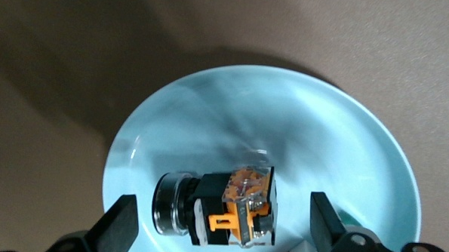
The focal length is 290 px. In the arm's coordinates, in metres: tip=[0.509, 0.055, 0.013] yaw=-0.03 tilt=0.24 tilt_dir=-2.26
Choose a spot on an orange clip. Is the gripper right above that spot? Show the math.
Orange clip: pixel (235, 221)
Going straight down, the gripper lands at: (225, 199)
Gap right in the picture ≈ 0.009 m
Gap up in the picture ≈ 0.002 m
Picture right, in the arm's axes = (cos(yaw), sin(yaw)) = (cos(-0.03), sin(-0.03)) = (1.000, -0.030)
Picture up, in the arm's axes = (-sin(yaw), cos(yaw)) = (0.030, 1.000)
Move = gap right * picture right + gap up * picture up = 0.009 * (1.000, -0.030) + 0.002 * (0.030, 1.000) = (0.009, 0.002) m
New position = tip + move = (0.509, 0.055) + (0.009, 0.002) = (0.518, 0.057) m
Length of the move = sqrt(0.009^2 + 0.002^2) = 0.009 m
Lined up (within 0.02 m)? 0.009 < 0.02, so yes
